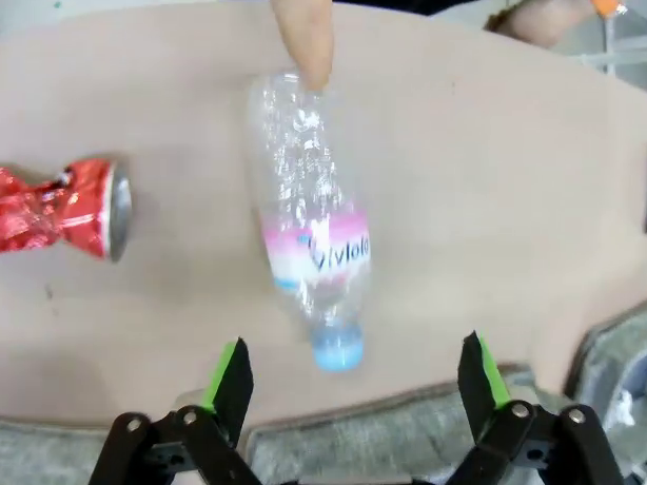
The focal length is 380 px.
Input: Is the spot at pixel (100, 92) farther from the camera than the bench at (497, 200)? Answer yes or no.
Output: No
Input: How much farther from the viewer is the spot at pixel (258, 284) than the spot at pixel (337, 260) in cm? Just the number.
Output: 4
Input: Find the depth of the spot at pixel (121, 102). I need it in cm. Just the number.
Output: 19
